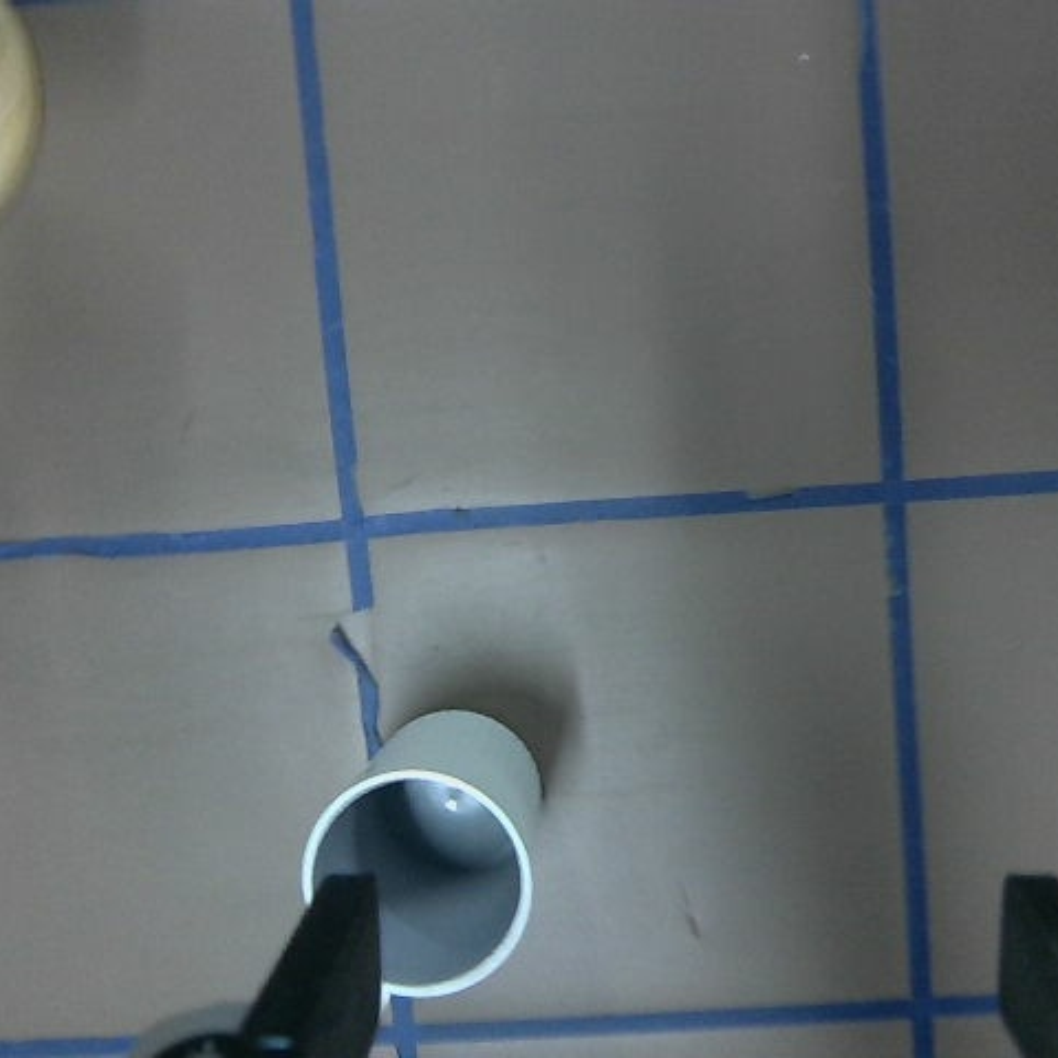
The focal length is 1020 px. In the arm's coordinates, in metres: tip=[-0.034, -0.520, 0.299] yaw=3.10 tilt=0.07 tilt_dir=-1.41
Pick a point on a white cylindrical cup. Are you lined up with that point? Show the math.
White cylindrical cup: at (437, 816)
Going straight down, the gripper lands at: (646, 630)
Offset right in the picture ≈ -0.096 m
Offset up in the picture ≈ -0.082 m
Picture right, in the arm's axes = (cos(yaw), sin(yaw)) = (cos(3.10), sin(3.10)) = (-0.999, 0.042)
Picture up, in the arm's axes = (-sin(yaw), cos(yaw)) = (-0.042, -0.999)
Move = offset right × picture right + offset up × picture up = -0.096 × (-0.999, 0.042) + (-0.082) × (-0.042, -0.999) = (0.099, 0.078) m
Target = tip + move = (-0.034, -0.520) + (0.099, 0.078) = (0.065, -0.442) m
Length of the move = √(0.099² + 0.078²) = 0.126 m
Lined up (within 0.02 m)? 0.126 ≥ 0.02, so no
